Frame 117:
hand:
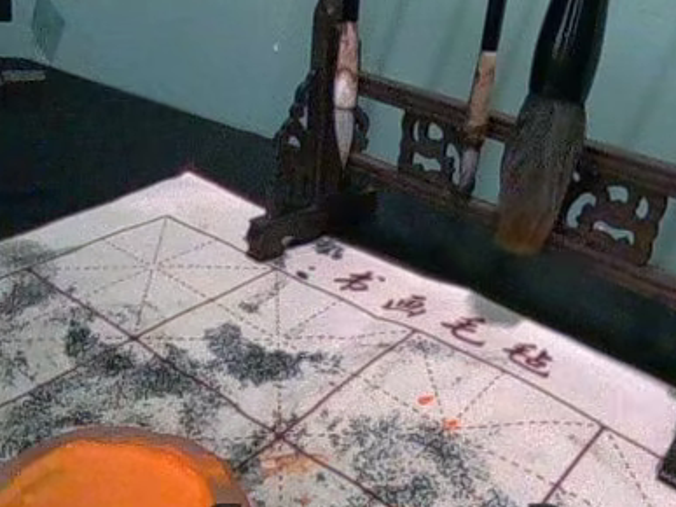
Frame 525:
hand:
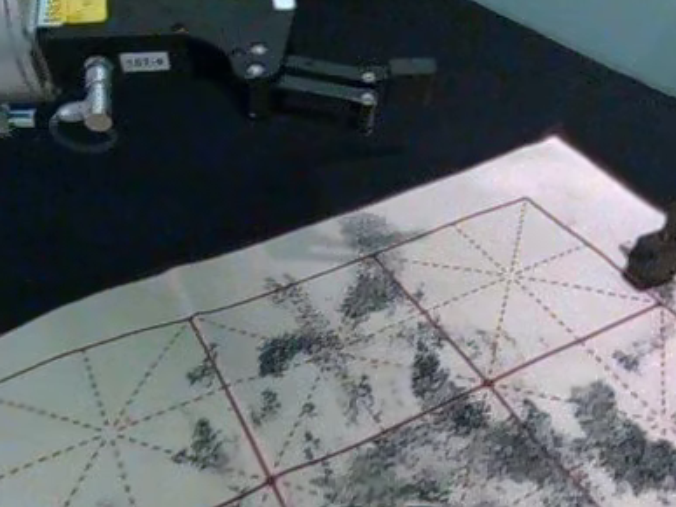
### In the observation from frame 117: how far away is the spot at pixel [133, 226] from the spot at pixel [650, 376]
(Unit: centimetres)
Approximately 31.1 centimetres.

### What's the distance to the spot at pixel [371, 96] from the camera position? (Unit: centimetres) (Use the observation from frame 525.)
The depth is 25.3 centimetres.

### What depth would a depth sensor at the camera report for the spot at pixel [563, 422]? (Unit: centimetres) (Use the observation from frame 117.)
Looks like 28.7 centimetres.

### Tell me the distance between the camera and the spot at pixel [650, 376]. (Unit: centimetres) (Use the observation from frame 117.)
Looks like 31.9 centimetres.

